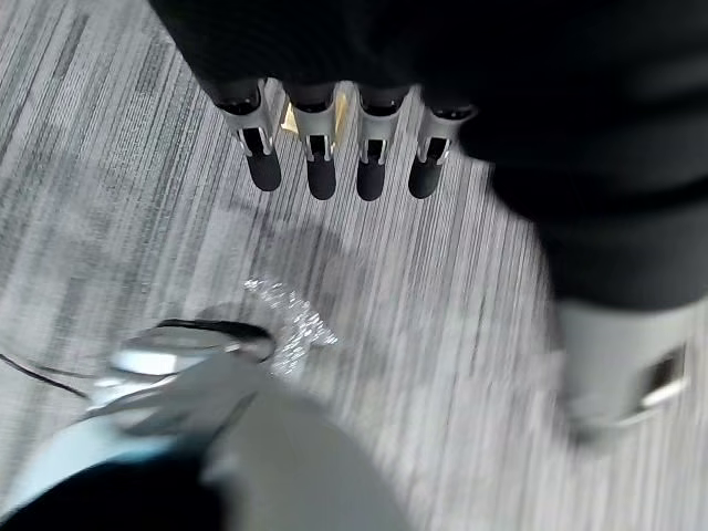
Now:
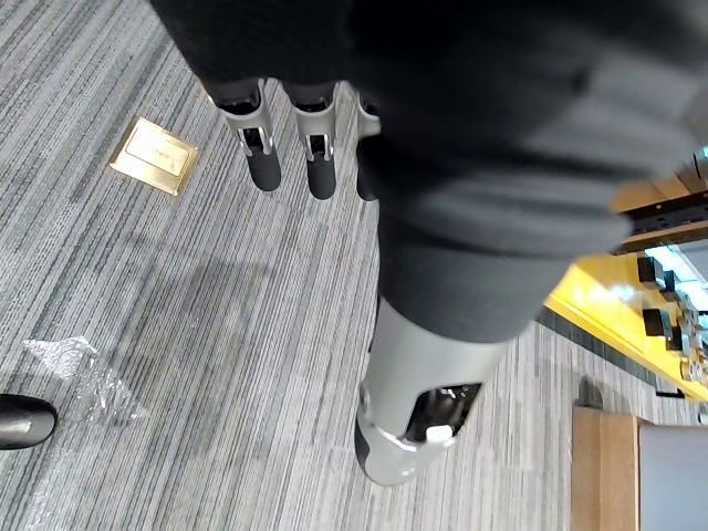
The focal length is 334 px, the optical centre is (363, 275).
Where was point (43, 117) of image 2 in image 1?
hidden
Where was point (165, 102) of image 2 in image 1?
hidden
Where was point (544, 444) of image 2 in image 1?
out of view
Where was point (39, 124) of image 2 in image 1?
hidden
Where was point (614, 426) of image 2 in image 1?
out of view
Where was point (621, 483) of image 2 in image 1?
out of view
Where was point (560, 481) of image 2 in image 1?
out of view
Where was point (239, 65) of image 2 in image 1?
on the gripper
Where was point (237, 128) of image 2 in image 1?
on the gripper
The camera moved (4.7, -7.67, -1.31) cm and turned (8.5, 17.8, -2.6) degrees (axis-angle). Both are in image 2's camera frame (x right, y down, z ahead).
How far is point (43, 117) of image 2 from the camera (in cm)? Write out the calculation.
In image 1: hidden, so can't triangulate
Estimated depth ≈ 53.2 cm
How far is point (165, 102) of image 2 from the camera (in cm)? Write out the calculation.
In image 1: hidden, so can't triangulate
Estimated depth ≈ 64.1 cm
